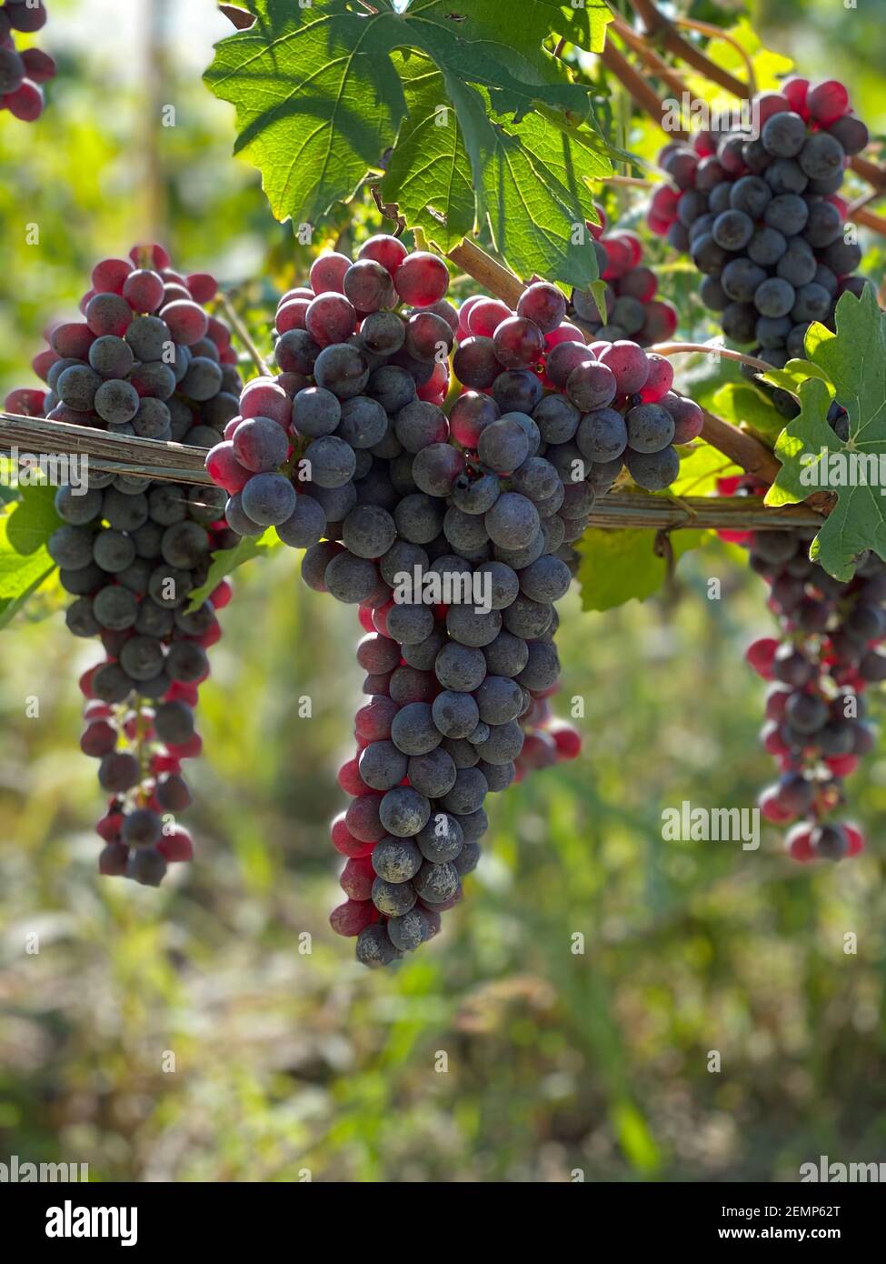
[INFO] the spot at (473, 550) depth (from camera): 52.4 cm
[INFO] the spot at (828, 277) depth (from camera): 68.7 cm
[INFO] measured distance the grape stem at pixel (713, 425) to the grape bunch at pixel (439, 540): 14.7 cm
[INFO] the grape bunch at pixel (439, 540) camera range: 53.3 cm
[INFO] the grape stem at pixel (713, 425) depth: 62.8 cm
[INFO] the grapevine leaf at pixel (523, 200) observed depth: 55.4 cm
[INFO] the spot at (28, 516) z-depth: 63.0 cm
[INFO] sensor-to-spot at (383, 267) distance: 52.9 cm
